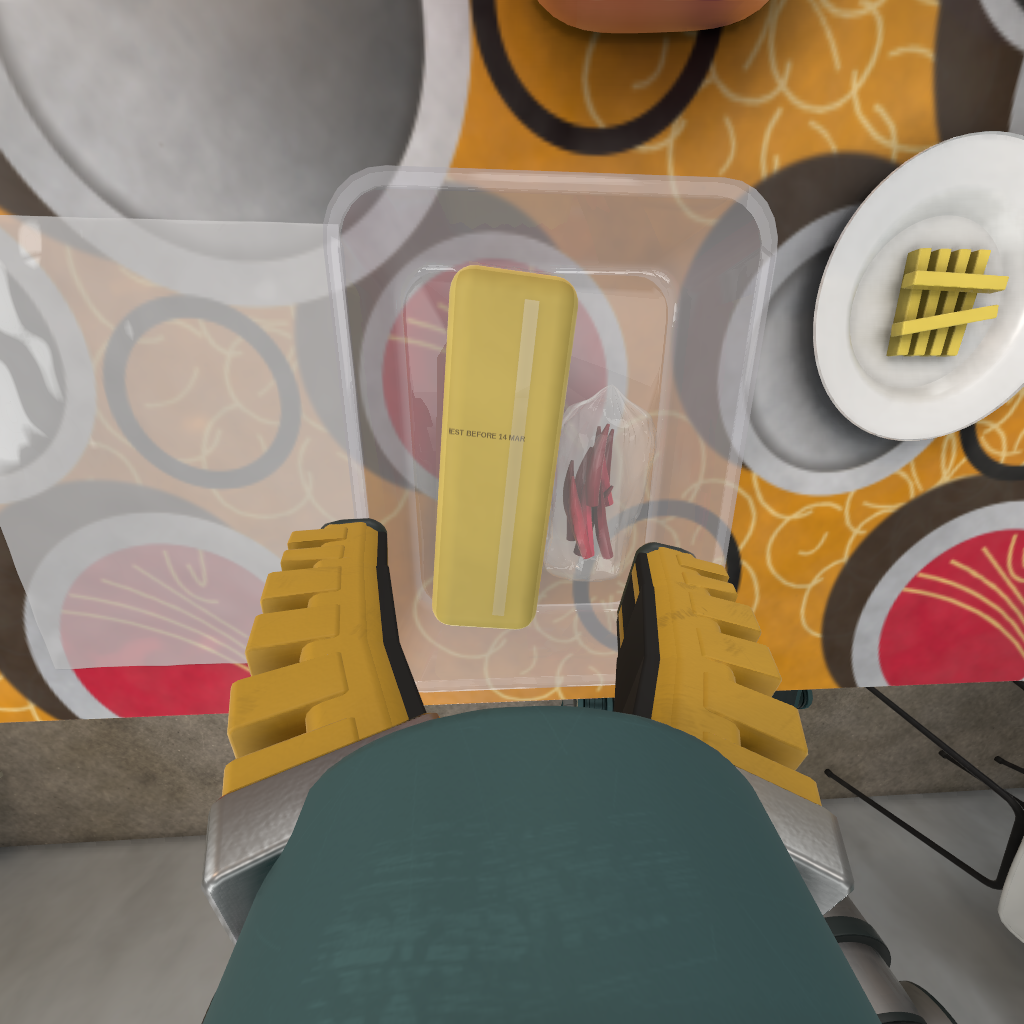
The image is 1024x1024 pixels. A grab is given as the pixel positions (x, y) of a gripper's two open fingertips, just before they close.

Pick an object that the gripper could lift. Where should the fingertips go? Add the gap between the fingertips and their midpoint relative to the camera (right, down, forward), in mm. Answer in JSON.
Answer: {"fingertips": [[425, 455], [566, 469]], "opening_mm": 87, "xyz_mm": [-9, -30, 233]}

